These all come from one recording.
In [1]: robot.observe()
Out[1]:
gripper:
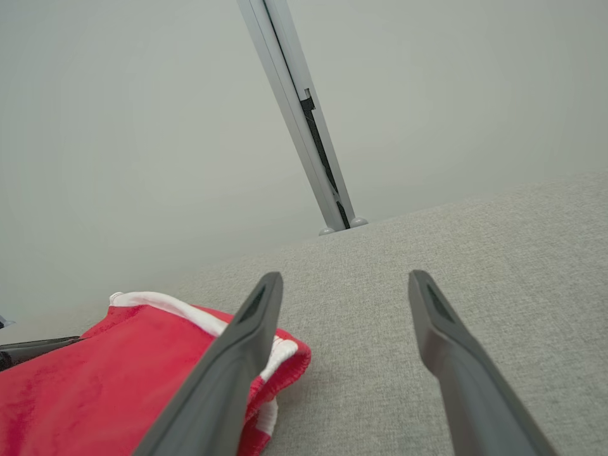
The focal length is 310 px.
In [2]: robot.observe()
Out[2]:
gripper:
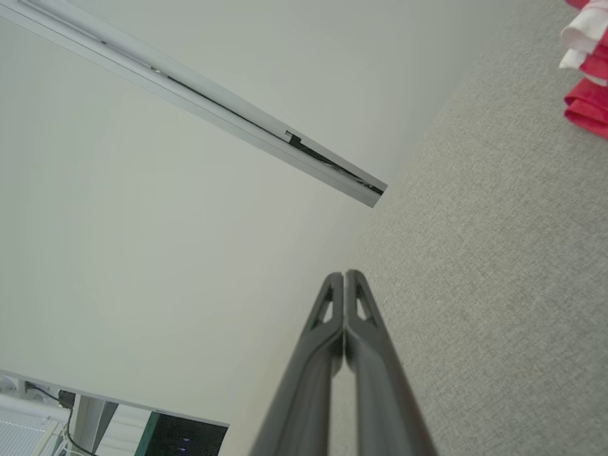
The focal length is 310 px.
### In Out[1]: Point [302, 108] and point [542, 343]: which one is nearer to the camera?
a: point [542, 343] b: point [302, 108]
a

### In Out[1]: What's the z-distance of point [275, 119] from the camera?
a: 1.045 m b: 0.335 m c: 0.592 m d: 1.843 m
c

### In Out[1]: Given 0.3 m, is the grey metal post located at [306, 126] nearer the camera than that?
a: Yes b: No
b

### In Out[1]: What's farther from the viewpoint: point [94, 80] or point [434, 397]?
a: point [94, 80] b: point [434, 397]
a

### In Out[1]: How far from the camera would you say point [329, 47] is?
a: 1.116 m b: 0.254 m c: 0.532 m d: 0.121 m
c

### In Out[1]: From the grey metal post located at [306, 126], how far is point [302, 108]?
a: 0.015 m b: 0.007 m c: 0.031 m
c

